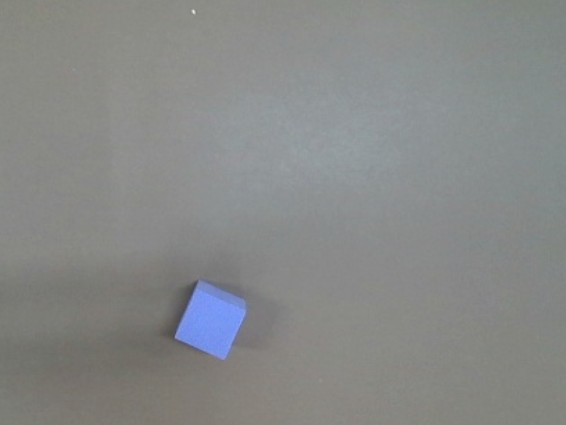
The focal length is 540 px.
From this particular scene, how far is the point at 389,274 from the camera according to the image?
0.65 meters

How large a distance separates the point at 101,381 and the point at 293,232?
0.954ft

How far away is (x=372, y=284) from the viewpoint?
2.111 feet

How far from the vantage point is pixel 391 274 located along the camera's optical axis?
645 millimetres

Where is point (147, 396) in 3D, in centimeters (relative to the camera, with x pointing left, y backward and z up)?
(16.3, -62.1, -22.2)

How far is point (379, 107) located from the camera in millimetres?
635

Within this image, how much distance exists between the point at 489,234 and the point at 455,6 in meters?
0.26

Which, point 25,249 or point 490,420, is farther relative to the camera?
point 490,420

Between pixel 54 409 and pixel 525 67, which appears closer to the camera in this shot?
pixel 54 409

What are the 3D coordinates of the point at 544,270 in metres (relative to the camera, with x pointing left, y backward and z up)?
(-0.307, -0.664, -0.070)

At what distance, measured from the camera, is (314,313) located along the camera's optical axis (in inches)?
25.11

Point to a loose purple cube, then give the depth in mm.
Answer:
(211, 320), 568 mm

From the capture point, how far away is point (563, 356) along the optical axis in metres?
0.67

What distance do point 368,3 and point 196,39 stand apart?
196 millimetres

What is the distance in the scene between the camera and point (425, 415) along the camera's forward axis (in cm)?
65.8

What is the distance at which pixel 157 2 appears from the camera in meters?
0.60

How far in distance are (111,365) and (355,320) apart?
29.7 centimetres
